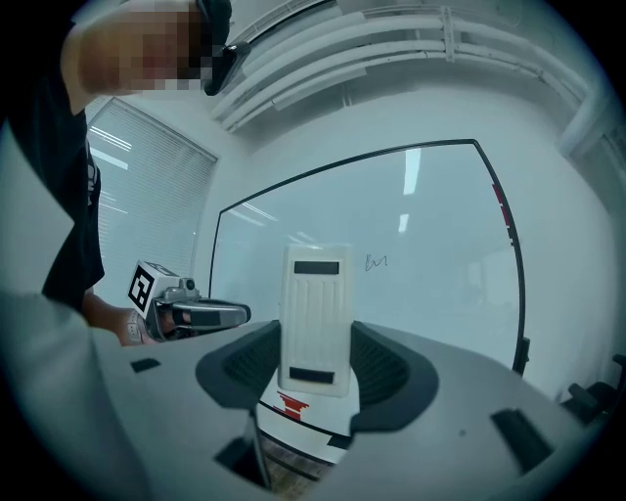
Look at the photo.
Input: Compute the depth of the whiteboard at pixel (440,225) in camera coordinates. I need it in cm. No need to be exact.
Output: Depth: 29 cm.
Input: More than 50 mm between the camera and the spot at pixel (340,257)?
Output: yes
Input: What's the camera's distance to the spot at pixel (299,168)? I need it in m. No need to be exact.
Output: It's about 1.00 m away.
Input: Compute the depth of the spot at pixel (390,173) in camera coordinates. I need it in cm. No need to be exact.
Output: Around 37 cm.
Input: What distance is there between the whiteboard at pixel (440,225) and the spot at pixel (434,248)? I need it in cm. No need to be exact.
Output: They're about 6 cm apart.
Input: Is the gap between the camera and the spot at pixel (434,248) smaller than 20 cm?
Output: no
